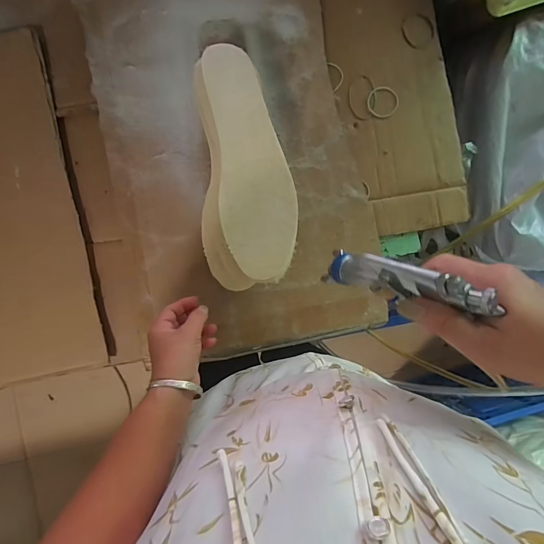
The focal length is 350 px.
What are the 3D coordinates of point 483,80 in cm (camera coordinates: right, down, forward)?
(37.1, -33.5, 62.3)

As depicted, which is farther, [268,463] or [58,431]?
[58,431]

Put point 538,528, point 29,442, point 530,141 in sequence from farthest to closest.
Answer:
point 29,442
point 530,141
point 538,528

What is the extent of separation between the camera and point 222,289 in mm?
536

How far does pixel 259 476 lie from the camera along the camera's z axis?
221 millimetres

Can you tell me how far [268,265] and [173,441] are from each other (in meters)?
0.224

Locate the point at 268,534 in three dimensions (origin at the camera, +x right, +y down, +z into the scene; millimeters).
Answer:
(-2, 137, 186)

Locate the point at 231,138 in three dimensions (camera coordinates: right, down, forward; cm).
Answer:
(-4.9, -16.3, 43.2)

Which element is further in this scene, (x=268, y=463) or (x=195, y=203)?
(x=195, y=203)

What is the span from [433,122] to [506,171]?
163 mm

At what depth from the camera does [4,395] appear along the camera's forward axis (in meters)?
1.155

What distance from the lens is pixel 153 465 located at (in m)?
0.344

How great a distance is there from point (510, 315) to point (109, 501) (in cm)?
35.9

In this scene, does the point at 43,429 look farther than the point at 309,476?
Yes

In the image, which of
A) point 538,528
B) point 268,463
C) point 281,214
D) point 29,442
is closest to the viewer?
point 538,528

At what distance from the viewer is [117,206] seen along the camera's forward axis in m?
0.530

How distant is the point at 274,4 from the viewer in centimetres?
53.7

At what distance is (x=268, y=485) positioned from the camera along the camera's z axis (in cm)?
21.4

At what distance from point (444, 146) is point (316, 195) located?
0.737 feet

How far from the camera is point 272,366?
476 mm

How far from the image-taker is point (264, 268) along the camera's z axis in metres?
0.450

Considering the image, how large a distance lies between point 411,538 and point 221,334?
0.388m

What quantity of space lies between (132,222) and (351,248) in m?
0.333
